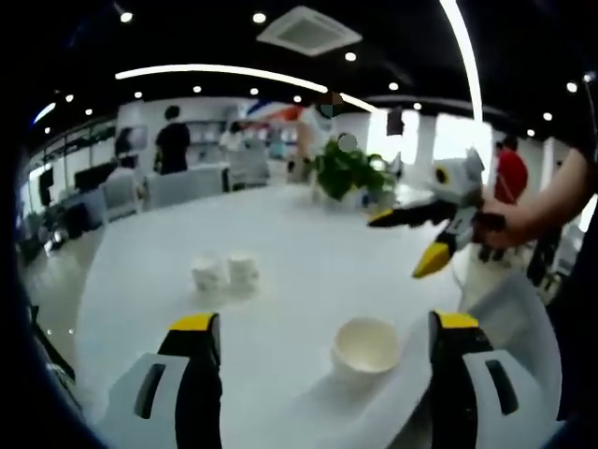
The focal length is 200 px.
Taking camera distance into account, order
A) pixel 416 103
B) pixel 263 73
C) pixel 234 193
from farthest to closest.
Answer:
pixel 416 103, pixel 263 73, pixel 234 193

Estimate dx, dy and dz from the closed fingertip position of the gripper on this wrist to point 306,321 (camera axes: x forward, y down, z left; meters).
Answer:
(0.204, 0.112, 0.022)

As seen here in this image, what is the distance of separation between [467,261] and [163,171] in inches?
107.92

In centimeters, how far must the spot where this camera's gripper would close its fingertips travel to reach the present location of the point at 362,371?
10.3

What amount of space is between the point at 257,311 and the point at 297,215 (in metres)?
0.54

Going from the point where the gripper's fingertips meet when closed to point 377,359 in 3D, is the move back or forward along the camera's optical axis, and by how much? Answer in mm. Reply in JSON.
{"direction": "forward", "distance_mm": 46}

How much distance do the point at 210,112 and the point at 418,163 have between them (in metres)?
5.59

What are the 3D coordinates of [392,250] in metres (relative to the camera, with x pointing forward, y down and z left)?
(0.599, 0.063, -0.232)

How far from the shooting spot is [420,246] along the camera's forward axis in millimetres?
635

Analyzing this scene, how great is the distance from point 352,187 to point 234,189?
233.9 centimetres

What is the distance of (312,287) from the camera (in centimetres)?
41.8

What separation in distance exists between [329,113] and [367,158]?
32.25 inches

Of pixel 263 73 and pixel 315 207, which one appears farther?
pixel 263 73

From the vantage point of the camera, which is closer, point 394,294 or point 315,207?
point 394,294

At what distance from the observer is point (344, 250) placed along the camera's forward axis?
0.58 meters

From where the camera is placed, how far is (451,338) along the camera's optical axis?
6.8 centimetres

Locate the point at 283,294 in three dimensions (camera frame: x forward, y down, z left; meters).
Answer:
(0.391, 0.131, 0.074)

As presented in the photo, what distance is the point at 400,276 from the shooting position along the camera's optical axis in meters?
0.47

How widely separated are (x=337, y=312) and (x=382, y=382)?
0.530ft

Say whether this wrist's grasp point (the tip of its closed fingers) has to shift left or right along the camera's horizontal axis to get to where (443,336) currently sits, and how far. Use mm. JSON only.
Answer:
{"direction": "right", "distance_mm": 62}

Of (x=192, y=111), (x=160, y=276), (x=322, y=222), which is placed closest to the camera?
(x=160, y=276)

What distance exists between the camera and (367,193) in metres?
0.88

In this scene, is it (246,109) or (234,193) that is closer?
(234,193)

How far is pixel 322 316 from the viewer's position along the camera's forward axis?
1.123 ft

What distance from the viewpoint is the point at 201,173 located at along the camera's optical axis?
98.9cm

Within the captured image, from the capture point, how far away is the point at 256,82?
4056mm

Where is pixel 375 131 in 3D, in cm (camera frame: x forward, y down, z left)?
(532.1, -297.6, -167.4)
